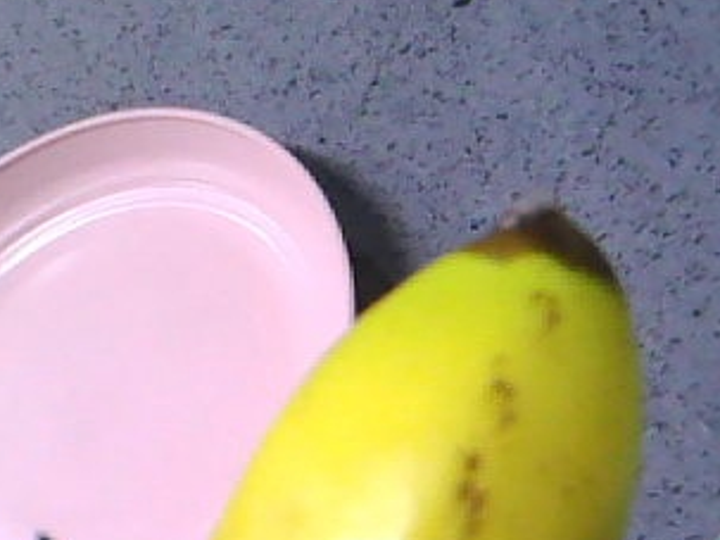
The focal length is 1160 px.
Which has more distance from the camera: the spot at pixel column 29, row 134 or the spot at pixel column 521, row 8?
spot at pixel column 29, row 134
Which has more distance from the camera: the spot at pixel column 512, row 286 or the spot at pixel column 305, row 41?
spot at pixel column 305, row 41
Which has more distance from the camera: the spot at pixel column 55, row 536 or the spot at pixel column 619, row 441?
spot at pixel column 55, row 536
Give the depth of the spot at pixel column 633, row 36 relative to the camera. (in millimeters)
354
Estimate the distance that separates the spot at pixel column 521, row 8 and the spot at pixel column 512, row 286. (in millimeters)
293
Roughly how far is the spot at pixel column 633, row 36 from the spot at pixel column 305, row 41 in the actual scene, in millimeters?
116
